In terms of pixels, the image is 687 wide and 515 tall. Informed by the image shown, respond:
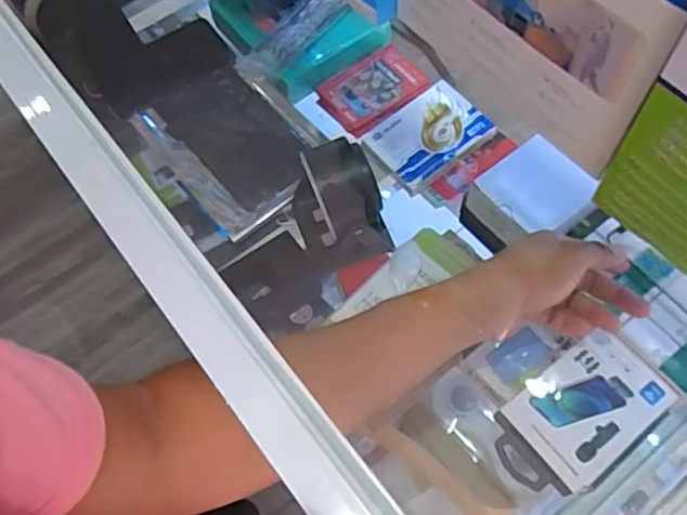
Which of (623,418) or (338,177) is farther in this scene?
(338,177)

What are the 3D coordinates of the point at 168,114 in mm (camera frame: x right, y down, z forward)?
(-209, -171, 738)

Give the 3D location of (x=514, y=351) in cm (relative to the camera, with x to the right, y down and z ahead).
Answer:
(15.3, 8.4, 55.4)

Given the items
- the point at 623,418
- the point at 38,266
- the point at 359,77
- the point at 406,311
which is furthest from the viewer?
the point at 38,266

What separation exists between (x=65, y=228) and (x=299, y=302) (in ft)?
3.816

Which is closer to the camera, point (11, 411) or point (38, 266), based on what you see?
point (11, 411)

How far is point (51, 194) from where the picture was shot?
1.581 m

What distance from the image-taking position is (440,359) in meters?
0.441

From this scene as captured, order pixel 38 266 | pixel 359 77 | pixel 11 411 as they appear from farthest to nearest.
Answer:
pixel 38 266 → pixel 359 77 → pixel 11 411

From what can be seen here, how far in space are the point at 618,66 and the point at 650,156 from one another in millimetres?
48

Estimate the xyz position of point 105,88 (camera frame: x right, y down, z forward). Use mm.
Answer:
(-284, -203, 739)

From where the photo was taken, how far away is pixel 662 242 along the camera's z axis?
0.344 meters

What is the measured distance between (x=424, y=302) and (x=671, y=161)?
0.605 ft

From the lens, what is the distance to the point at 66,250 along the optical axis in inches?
60.66

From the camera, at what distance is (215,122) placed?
72.5 centimetres

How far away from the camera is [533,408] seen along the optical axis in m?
0.500

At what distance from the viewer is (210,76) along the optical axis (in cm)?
74.6

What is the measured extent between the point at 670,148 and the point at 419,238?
35.4 centimetres

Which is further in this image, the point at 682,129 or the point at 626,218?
the point at 626,218

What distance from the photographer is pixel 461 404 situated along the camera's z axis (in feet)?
2.366

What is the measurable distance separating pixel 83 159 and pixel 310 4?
1.387 feet

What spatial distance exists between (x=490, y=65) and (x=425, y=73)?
0.364 meters

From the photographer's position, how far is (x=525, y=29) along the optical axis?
0.345 metres
